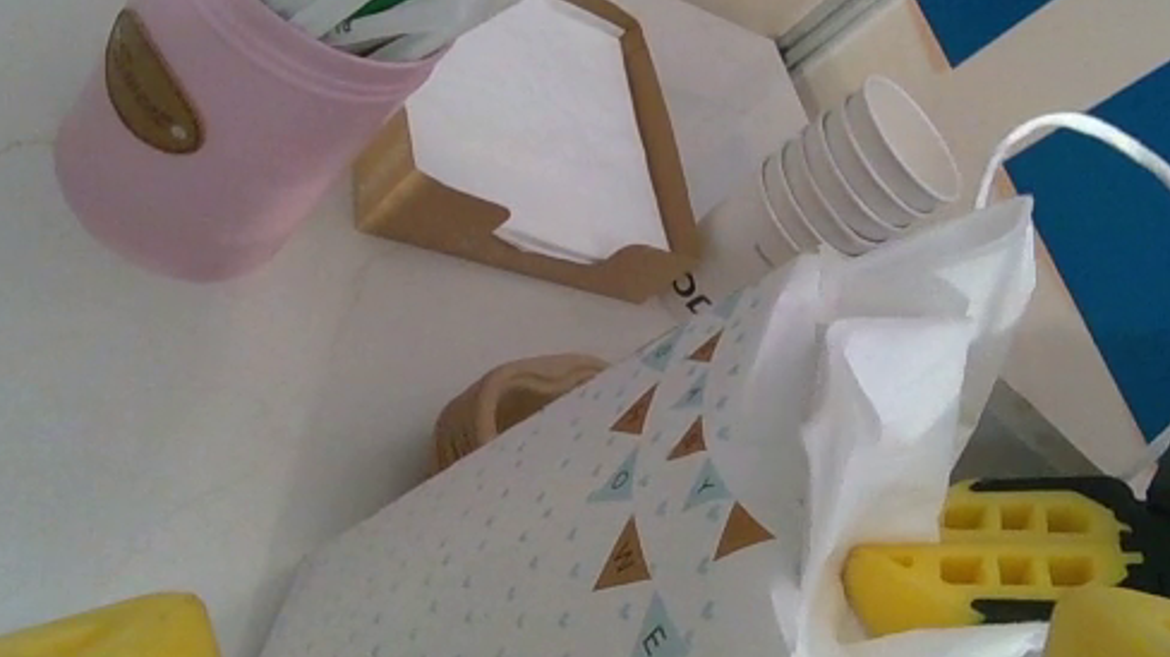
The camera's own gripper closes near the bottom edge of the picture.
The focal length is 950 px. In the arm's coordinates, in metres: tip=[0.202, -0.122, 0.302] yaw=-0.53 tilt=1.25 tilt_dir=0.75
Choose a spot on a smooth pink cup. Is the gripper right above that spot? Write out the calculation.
Smooth pink cup: at (185, 145)
Where the gripper would land: below the picture
Offset right in the picture ≈ -0.033 m
Offset up in the picture ≈ 0.229 m
Picture right, in the arm's axes = (cos(yaw), sin(yaw)) = (cos(-0.53), sin(-0.53)) = (0.863, -0.506)
Picture up, in the arm's axes = (-sin(yaw), cos(yaw)) = (0.506, 0.863)
Move = offset right × picture right + offset up × picture up = -0.033 × (0.863, -0.506) + 0.229 × (0.506, 0.863) = (0.087, 0.214) m
Target = tip + move = (0.202, -0.122) + (0.087, 0.214) = (0.289, 0.092) m
Length of the move = √(0.087² + 0.214²) = 0.231 m
Lined up (within 0.02 m)? 0.231 ≥ 0.02, so no
